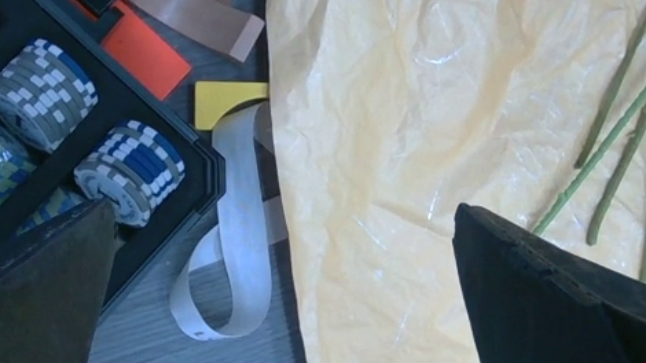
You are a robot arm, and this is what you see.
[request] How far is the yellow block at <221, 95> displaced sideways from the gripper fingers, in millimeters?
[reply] Left by 32 millimeters.
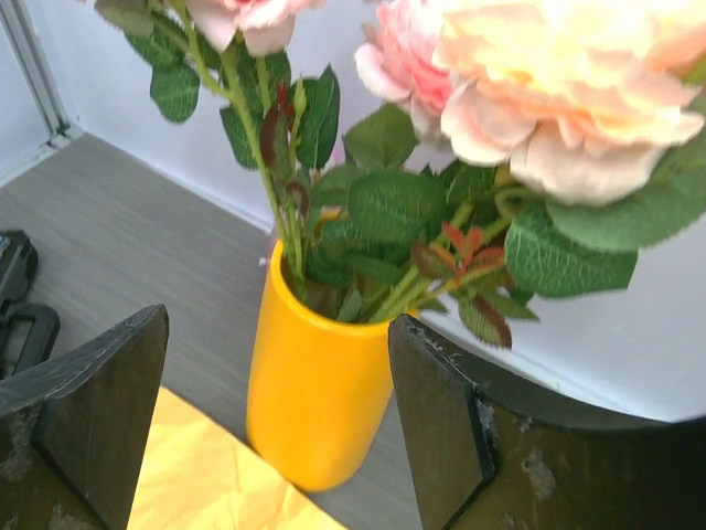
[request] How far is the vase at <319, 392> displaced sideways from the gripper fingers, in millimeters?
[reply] Right by 23 millimeters.
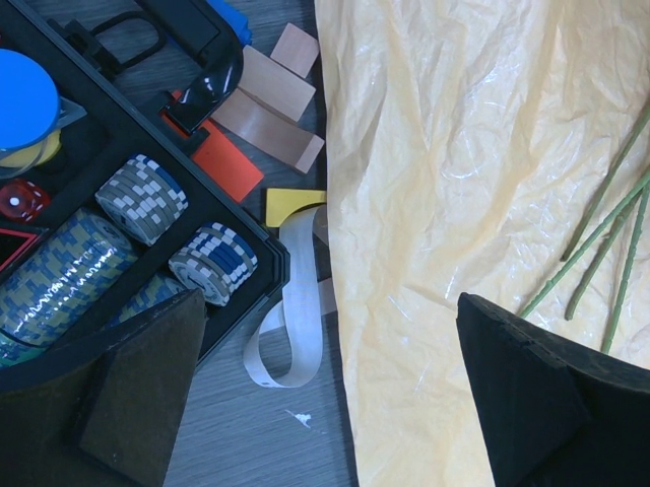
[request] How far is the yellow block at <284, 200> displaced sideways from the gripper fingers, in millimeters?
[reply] Left by 29 millimeters.
